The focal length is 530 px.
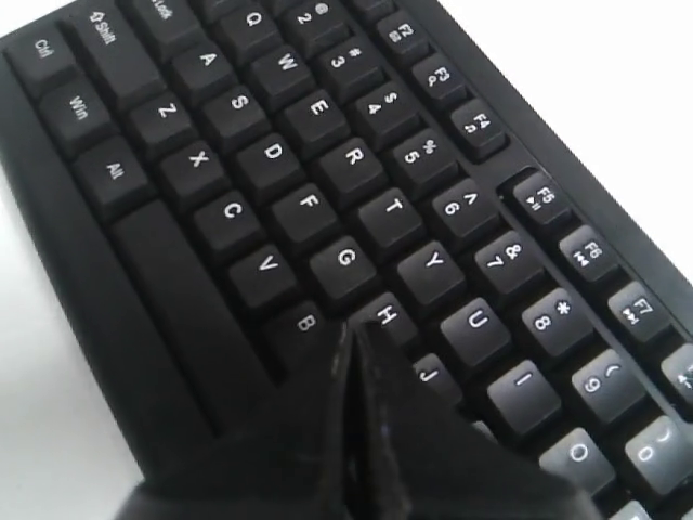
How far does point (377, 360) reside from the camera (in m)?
0.10

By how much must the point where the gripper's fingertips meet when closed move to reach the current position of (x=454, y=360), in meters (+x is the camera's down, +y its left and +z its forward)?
(-0.003, -0.025, 0.013)

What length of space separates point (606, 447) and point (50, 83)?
0.18 m

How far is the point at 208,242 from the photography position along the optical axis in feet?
0.47

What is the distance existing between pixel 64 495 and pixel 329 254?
3.65 inches

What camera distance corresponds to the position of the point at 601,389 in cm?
13.0

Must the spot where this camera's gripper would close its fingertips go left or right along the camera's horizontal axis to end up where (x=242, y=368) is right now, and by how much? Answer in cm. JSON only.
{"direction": "left", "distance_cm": 2.7}

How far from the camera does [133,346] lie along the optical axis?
0.448 feet

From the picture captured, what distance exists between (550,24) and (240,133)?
0.396ft

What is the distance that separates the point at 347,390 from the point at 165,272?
0.230 feet

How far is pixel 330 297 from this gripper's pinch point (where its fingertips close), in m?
0.03

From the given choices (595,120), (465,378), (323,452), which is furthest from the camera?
(595,120)

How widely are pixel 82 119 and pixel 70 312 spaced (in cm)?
5.5

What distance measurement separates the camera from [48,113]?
6.12 inches

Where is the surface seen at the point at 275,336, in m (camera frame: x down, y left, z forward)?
(0.025, 0.018, 0.134)

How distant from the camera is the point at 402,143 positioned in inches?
5.94

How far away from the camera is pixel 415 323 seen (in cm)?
13.8

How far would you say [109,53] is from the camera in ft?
0.53

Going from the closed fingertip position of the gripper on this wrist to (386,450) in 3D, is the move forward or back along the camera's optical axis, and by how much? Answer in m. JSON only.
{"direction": "back", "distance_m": 0.054}

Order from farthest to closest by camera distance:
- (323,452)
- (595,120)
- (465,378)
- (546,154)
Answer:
(595,120) → (546,154) → (465,378) → (323,452)

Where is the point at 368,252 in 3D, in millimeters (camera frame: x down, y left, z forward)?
(4, -6, 144)

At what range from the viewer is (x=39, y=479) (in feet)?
0.46

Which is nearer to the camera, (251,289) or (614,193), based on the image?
(251,289)

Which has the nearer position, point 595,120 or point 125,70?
point 125,70

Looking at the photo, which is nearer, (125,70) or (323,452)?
(323,452)

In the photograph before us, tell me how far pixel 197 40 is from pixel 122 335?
0.09 metres

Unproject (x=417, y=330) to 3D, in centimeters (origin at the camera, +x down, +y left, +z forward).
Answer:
(2.3, -1.8, 13.5)
